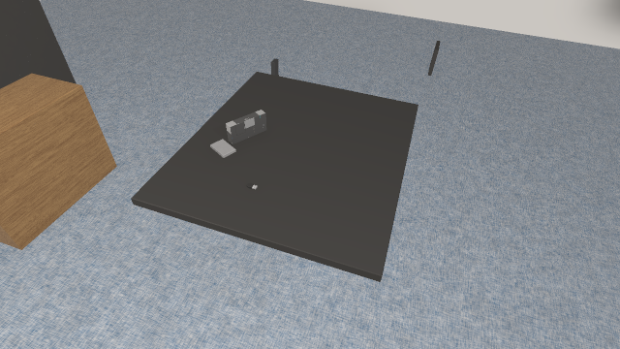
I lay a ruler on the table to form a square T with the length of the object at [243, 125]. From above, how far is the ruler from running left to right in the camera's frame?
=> 48 degrees
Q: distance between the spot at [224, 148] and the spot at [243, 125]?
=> 10 cm
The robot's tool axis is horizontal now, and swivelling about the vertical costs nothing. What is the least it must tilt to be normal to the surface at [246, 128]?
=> 0 degrees
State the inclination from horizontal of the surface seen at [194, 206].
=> 0 degrees
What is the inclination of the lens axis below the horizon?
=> 43 degrees
